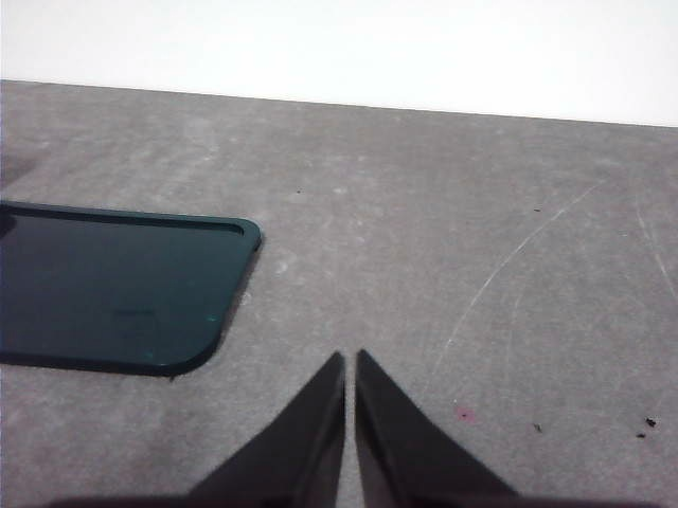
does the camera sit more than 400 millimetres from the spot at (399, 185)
yes
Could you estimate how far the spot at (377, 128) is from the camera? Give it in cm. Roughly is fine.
It's 61 centimetres away.
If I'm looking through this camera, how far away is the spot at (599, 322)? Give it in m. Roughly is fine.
Roughly 0.32 metres.
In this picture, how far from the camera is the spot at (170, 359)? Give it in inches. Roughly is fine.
Roughly 10 inches.
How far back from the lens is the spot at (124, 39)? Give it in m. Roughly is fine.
0.67 metres from the camera.
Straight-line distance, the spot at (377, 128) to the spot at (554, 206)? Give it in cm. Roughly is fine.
Close to 25 centimetres.
